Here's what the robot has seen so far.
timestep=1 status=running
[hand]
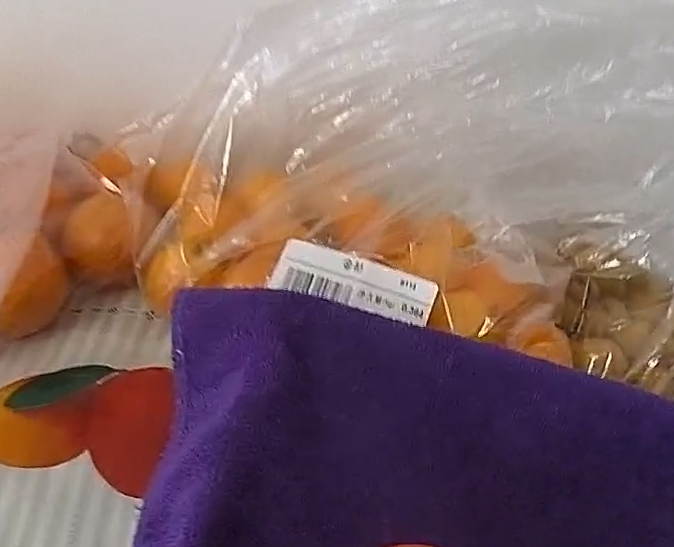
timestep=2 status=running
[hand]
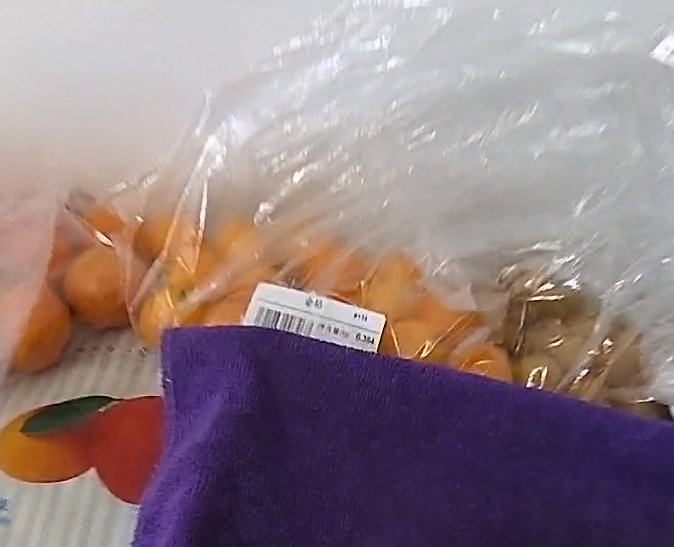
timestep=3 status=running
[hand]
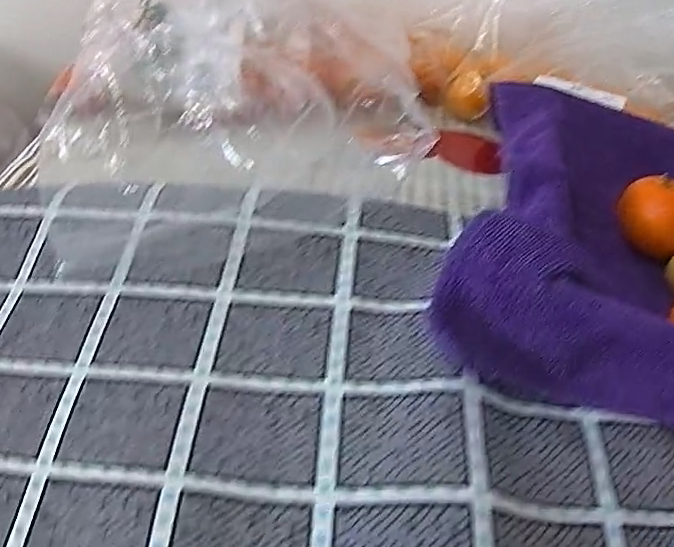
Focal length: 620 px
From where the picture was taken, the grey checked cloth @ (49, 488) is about 15.4 cm away.
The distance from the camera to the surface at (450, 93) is 37.8 cm.
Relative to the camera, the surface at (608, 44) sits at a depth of 37.3 cm.
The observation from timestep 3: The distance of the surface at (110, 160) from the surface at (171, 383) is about 12.6 cm.
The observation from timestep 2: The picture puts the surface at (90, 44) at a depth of 28.4 cm.
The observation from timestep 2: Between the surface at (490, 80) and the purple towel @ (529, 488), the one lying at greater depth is the surface at (490, 80).
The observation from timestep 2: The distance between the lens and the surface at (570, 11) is 19.8 cm.
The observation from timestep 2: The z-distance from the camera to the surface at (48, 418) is 22.9 cm.
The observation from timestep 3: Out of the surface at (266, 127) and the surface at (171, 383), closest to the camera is the surface at (171, 383).
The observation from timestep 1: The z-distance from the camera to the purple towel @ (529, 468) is 18.1 cm.
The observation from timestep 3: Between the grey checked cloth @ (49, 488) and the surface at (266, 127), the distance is 18.3 cm.
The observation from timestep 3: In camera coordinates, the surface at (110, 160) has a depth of 26.3 cm.
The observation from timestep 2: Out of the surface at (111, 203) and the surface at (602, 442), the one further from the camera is the surface at (111, 203).
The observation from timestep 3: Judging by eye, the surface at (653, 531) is 15.0 cm from the camera.
